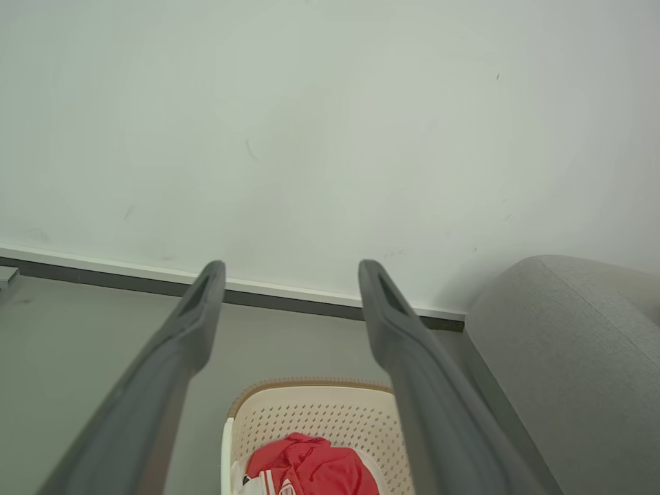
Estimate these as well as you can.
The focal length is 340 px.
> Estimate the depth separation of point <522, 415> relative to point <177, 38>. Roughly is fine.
113 millimeters more distance.
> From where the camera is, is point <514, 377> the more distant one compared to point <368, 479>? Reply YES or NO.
YES.
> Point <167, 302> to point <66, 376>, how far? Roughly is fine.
approx 232 millimeters
